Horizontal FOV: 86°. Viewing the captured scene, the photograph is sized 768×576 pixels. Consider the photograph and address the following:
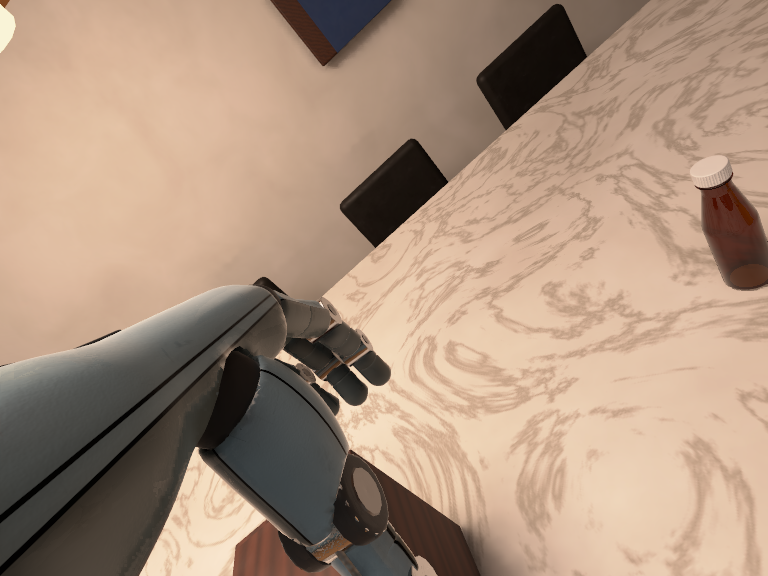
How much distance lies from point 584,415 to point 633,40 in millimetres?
1155

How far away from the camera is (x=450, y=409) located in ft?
2.299

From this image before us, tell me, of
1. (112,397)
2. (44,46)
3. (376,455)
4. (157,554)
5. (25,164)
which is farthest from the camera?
(25,164)

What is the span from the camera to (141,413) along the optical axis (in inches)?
2.64

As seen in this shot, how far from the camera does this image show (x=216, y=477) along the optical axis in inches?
42.10

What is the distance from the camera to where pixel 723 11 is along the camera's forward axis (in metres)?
0.965

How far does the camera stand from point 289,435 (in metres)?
0.101

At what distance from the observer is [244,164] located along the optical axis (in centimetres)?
176.3

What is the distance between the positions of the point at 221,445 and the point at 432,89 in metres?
1.954

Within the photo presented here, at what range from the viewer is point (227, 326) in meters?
0.109

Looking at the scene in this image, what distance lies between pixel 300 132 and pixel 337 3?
491 millimetres

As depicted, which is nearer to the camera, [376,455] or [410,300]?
[376,455]

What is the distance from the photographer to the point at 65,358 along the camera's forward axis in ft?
0.227

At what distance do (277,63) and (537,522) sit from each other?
5.737 ft

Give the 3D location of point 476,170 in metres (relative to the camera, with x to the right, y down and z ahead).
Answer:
(0.286, -0.363, 1.280)

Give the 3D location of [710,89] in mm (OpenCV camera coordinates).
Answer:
(638, -388, 811)

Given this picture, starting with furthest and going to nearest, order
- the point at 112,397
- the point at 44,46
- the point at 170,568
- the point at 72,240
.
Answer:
the point at 72,240 > the point at 44,46 > the point at 170,568 > the point at 112,397

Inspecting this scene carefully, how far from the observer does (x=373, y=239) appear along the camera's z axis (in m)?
1.678

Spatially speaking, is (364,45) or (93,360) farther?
(364,45)

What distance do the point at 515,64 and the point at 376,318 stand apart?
1129 mm

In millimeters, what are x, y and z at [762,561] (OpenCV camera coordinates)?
(324, 234, 355)

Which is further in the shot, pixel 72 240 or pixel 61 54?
pixel 72 240

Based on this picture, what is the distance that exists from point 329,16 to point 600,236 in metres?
1.385
